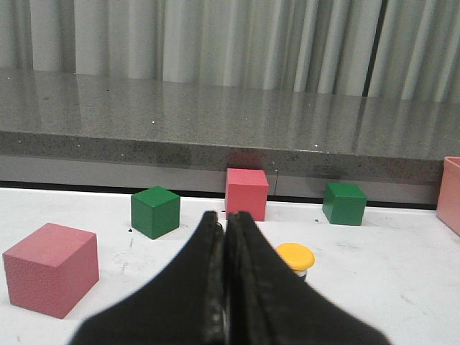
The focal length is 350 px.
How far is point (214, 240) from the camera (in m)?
0.100
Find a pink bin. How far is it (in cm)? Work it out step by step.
Location: (449, 194)
Opposite edges: (448, 157), (448, 226)
Size in pixels = 226 - 157 = 69 px
Actual size: about 10.8 cm
Distance from the camera = focal length * actual size / size in pixels = 350 * 10.8 / 69 = 54.8 cm
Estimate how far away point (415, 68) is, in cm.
115.3
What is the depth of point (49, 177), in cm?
58.4
